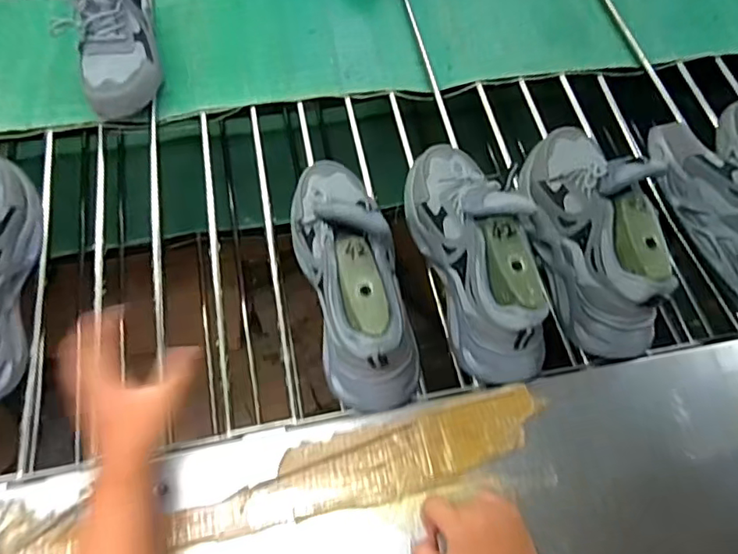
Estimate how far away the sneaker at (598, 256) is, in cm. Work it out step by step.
Edges: (578, 128), (606, 359)
Actual span parallel to the image plane ≈ 27.5 cm
Apparent span = √((606 − 578)² + (359 − 128)²) = 233 px
Focal length ≈ 550 px
Depth = focal length × actual span / apparent span = 550 × 27.5 / 233 = 64.9 cm
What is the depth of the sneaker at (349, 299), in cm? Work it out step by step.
Edges: (322, 160), (385, 410)
Actual span parallel to the image plane ≈ 27.6 cm
Apparent span = √((385 − 322)² + (410 − 160)²) = 258 px
Depth = focal length × actual span / apparent span = 550 × 27.6 / 258 = 58.8 cm
